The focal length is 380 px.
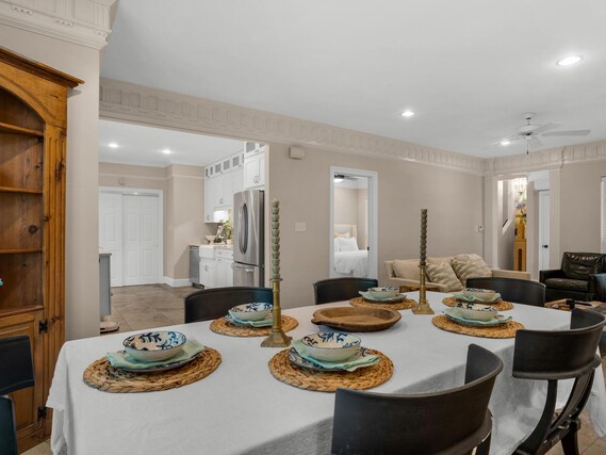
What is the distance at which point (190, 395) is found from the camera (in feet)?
3.02

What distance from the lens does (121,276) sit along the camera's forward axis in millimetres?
7668

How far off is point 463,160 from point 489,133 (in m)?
1.45

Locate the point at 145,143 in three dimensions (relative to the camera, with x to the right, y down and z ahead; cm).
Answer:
(-246, -132, 598)

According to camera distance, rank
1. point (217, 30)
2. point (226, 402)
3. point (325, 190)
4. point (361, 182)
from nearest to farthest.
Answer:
point (226, 402) → point (217, 30) → point (325, 190) → point (361, 182)

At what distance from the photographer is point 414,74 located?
3.15 meters

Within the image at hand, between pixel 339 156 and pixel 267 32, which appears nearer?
pixel 267 32

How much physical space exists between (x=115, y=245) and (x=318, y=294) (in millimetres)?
6568

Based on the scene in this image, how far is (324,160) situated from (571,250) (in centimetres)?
405

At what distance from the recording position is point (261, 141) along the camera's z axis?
427 centimetres

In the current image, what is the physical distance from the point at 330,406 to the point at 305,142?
401 cm

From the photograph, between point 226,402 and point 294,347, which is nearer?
point 226,402

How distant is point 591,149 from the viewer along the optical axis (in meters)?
5.32

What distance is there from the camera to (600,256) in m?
4.98

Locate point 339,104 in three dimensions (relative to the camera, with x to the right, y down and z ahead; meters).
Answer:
(0.39, -1.30, 3.97)

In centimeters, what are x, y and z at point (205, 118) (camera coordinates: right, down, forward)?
(-100, -111, 388)

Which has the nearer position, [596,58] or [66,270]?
[66,270]

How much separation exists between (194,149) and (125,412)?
5.95 metres

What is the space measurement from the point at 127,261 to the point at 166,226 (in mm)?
1027

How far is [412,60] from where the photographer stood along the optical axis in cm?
290

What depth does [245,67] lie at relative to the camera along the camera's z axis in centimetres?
311

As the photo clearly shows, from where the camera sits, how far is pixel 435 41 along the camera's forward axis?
260cm

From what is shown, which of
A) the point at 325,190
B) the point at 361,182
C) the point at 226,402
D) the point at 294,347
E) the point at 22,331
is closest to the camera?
the point at 226,402
